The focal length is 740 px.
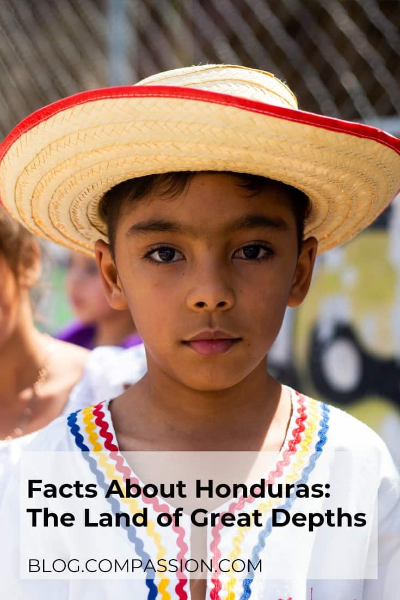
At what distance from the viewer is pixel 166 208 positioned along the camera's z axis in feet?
4.97

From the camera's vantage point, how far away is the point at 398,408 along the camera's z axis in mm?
3521

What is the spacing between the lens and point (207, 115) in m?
1.36

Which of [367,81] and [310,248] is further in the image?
[367,81]

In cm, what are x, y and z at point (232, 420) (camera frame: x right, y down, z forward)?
(7, 27, 166)

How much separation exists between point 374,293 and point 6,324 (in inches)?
75.5

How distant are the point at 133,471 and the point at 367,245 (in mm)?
2434

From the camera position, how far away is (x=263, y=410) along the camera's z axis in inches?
66.5

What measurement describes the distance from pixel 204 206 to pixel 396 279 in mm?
2297

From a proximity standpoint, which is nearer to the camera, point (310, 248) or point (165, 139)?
point (165, 139)

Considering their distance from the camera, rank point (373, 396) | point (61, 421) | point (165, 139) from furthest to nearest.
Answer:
point (373, 396) → point (61, 421) → point (165, 139)

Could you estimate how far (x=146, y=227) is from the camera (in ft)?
5.07

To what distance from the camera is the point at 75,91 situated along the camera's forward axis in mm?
5141

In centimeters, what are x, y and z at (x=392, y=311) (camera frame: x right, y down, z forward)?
(93, 6, 357)

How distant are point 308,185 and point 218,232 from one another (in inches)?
10.3

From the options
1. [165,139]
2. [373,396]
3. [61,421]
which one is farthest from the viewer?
[373,396]

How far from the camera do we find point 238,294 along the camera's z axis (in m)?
1.47

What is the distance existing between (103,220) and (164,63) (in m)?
3.12

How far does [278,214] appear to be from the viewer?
1571mm

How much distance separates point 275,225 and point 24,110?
14.4ft

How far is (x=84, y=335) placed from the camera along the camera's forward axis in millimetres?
4527

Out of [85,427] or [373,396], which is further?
[373,396]

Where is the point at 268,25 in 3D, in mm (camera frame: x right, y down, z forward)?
(377, -1509, 4055)
